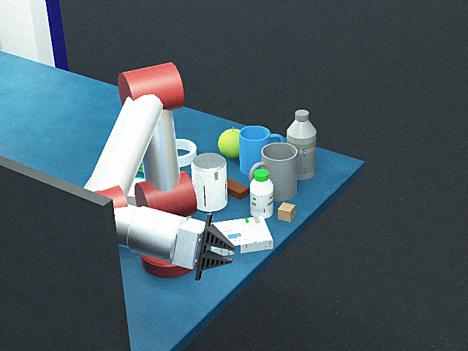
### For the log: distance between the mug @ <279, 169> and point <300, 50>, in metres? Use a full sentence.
distance from the mug @ <279, 169> to point <300, 50> is roughly 2.99 m

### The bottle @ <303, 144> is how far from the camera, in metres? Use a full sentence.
The bottle @ <303, 144> appears at a camera distance of 1.89 m.

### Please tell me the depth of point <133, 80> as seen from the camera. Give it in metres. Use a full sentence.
From the lens, point <133, 80> is about 1.49 m away.

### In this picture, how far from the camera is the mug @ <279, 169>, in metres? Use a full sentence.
The camera sees the mug @ <279, 169> at a depth of 1.83 m.

